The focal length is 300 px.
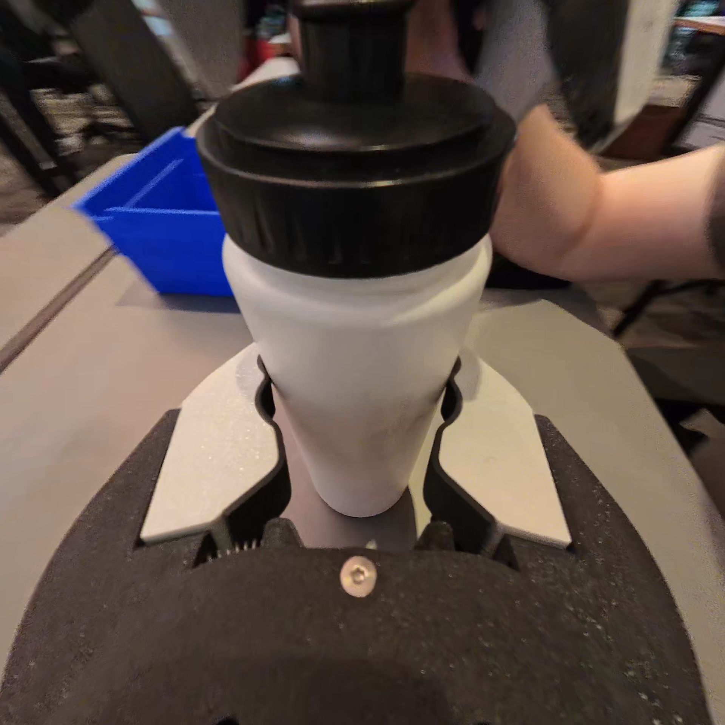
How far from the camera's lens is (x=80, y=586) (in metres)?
0.051

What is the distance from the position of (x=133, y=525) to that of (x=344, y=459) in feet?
0.231

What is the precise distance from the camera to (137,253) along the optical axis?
0.297 meters

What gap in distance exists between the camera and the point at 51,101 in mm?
3301

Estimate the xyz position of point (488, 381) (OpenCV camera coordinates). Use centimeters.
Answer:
(4.2, 0.6, 10.2)

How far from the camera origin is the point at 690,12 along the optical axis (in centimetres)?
318.2

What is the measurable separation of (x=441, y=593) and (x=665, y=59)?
6437mm

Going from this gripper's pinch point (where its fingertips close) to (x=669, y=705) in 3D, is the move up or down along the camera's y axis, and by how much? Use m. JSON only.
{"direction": "down", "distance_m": 0.054}

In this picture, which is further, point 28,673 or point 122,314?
point 122,314

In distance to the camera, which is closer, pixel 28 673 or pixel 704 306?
pixel 28 673

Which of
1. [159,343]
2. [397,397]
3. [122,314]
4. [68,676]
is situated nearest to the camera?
[68,676]

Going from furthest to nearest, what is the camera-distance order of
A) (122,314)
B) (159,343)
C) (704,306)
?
(704,306)
(122,314)
(159,343)

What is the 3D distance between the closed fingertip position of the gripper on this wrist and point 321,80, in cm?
10.0

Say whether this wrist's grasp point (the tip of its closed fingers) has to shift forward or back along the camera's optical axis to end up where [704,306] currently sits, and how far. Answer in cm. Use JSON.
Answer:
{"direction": "forward", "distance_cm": 121.4}

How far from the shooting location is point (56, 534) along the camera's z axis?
0.199 m

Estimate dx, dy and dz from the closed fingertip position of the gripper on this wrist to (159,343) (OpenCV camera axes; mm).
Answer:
(-199, -11, 155)

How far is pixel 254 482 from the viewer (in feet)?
0.222

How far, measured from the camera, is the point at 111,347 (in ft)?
0.973

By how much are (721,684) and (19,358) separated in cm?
55.5

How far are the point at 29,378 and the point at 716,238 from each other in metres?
0.576

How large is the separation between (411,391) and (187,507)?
0.060 metres

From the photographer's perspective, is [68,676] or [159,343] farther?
[159,343]

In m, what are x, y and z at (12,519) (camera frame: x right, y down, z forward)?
(-0.235, 0.105, 0.204)

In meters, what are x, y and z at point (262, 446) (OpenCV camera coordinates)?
(-0.025, 0.021, 0.076)

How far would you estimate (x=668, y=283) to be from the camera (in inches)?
51.17

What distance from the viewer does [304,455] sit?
0.468ft

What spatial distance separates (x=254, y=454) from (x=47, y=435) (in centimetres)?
28.1
